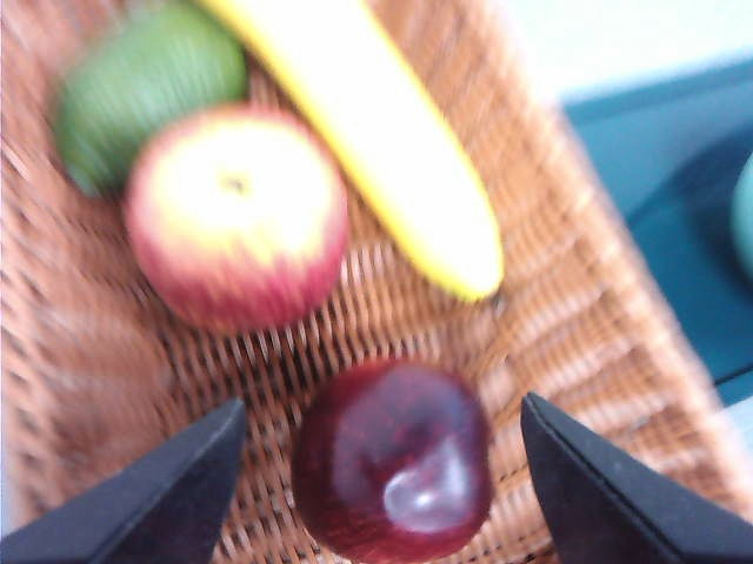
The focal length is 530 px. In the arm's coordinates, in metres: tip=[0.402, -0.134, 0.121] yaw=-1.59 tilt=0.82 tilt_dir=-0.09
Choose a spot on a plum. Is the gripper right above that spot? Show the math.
Plum: at (391, 460)
Going straight down, the gripper lands at: (382, 429)
Gap right in the picture ≈ 0.003 m
Gap up in the picture ≈ -0.008 m
Picture right, in the arm's axes = (cos(yaw), sin(yaw)) = (cos(-1.59), sin(-1.59)) = (-0.019, -1.000)
Picture up, in the arm's axes = (-sin(yaw), cos(yaw)) = (1.000, -0.019)
Move = gap right · picture right + gap up · picture up = 0.003 · (-0.019, -1.000) + (-0.008) · (1.000, -0.019) = (-0.008, -0.003) m
New position = tip + move = (0.402, -0.134) + (-0.008, -0.003) = (0.394, -0.137) m
Distance to move = √((-0.008)² + (-0.003)²) = 0.009 m
Lined up (within 0.02 m)? 0.009 < 0.02, so yes
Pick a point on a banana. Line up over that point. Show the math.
Banana: at (371, 129)
Going straight down, the gripper lands at: (382, 429)
Gap right in the picture ≈ -0.004 m
Gap up in the picture ≈ 0.107 m
Picture right, in the arm's axes = (cos(yaw), sin(yaw)) = (cos(-1.59), sin(-1.59)) = (-0.019, -1.000)
Picture up, in the arm's axes = (-sin(yaw), cos(yaw)) = (1.000, -0.019)
Move = gap right · picture right + gap up · picture up = -0.004 · (-0.019, -1.000) + 0.107 · (1.000, -0.019) = (0.107, 0.002) m
New position = tip + move = (0.402, -0.134) + (0.107, 0.002) = (0.509, -0.132) m
Distance to move = √(0.107² + 0.002²) = 0.107 m
Lined up already (within 0.02 m)? 0.107 ≥ 0.02, so no
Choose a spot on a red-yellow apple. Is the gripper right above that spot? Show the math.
Red-yellow apple: at (238, 217)
Going straight down, the gripper lands at: (382, 429)
Gap right in the picture ≈ -0.042 m
Gap up in the picture ≈ 0.056 m
Picture right, in the arm's axes = (cos(yaw), sin(yaw)) = (cos(-1.59), sin(-1.59)) = (-0.019, -1.000)
Picture up, in the arm's axes = (-sin(yaw), cos(yaw)) = (1.000, -0.019)
Move = gap right · picture right + gap up · picture up = -0.042 · (-0.019, -1.000) + 0.056 · (1.000, -0.019) = (0.057, 0.041) m
New position = tip + move = (0.402, -0.134) + (0.057, 0.041) = (0.459, -0.093) m
Distance to move = √(0.057² + 0.041²) = 0.070 m
Lined up (within 0.02 m)? 0.070 ≥ 0.02, so no
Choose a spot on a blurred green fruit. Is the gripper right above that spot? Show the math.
Blurred green fruit: at (147, 92)
Going straight down, the gripper lands at: (382, 429)
Gap right in the picture ≈ -0.080 m
Gap up in the picture ≈ 0.111 m
Picture right, in the arm's axes = (cos(yaw), sin(yaw)) = (cos(-1.59), sin(-1.59)) = (-0.019, -1.000)
Picture up, in the arm's axes = (-sin(yaw), cos(yaw)) = (1.000, -0.019)
Move = gap right · picture right + gap up · picture up = -0.080 · (-0.019, -1.000) + 0.111 · (1.000, -0.019) = (0.113, 0.078) m
New position = tip + move = (0.402, -0.134) + (0.113, 0.078) = (0.515, -0.056) m
Distance to move = √(0.113² + 0.078²) = 0.137 m
Lined up (within 0.02 m)? 0.137 ≥ 0.02, so no
